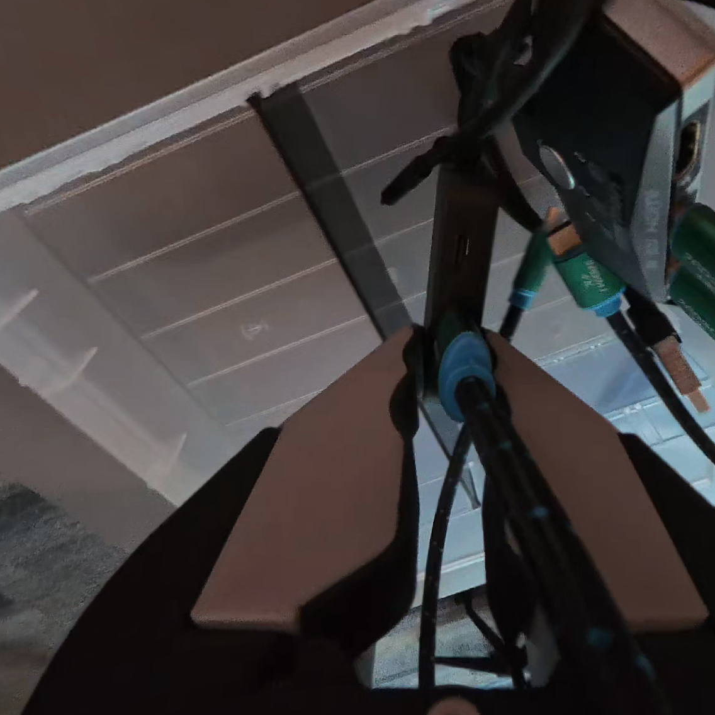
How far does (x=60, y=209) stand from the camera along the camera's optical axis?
246mm

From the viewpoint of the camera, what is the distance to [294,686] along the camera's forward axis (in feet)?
0.19

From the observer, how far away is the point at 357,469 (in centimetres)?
8.7

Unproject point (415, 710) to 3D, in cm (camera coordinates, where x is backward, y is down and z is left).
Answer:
(-4.9, 3.6, -0.7)

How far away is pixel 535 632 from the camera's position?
0.07 m

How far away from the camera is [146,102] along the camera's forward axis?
22.1 cm

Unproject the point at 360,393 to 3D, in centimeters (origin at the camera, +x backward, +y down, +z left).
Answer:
(-10.7, 0.8, -0.3)

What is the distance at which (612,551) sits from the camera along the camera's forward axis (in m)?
0.07

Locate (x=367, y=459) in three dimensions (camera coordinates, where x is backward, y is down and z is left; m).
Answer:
(-0.089, 0.018, -0.003)

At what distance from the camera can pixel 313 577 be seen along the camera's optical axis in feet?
0.23

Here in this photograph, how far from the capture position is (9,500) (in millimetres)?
1496

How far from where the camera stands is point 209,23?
20.5 centimetres
